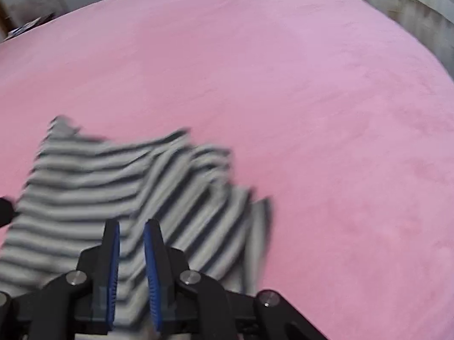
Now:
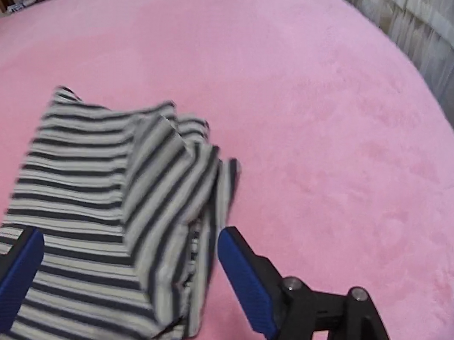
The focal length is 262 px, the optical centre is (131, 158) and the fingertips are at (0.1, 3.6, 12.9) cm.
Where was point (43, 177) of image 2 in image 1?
[39, 227]
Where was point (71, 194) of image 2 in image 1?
[71, 247]
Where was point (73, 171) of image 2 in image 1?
[73, 220]
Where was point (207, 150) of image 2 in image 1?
[238, 192]
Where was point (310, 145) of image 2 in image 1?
[349, 169]
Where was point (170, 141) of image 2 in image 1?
[191, 181]
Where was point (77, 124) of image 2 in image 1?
[74, 163]
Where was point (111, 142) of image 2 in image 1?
[116, 183]
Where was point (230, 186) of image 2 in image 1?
[263, 233]
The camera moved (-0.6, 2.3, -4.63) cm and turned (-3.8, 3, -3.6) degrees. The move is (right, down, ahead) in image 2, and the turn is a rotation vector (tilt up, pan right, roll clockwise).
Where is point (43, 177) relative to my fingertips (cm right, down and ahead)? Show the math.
In image 1: (39, 227)
Lens distortion: too large to triangulate
Estimated depth ~ 29.7 cm
Right of the camera ~ -10.3 cm
Down from the camera ~ 2.2 cm
Offset = (right, down, depth) - fingertips = (-10.3, 2.2, 29.7) - (0.1, 3.6, 12.9) = (-10.4, -1.4, 16.8) cm
Between the fingers? no
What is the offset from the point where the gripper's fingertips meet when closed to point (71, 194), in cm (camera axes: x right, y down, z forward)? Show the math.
In image 1: (71, 247)
Lens distortion: too large to triangulate
Estimated depth ~ 27.1 cm
Right of the camera = (x - centre x) * depth / focal length = (71 - 131) * 27.1 / 262 = -6.2 cm
Down from the camera = (y - centre y) * depth / focal length = (194 - 158) * 27.1 / 262 = 3.7 cm
Offset = (right, down, depth) - fingertips = (-6.2, 3.7, 27.1) - (0.1, 3.6, 12.9) = (-6.3, 0.1, 14.2) cm
Between the fingers? no
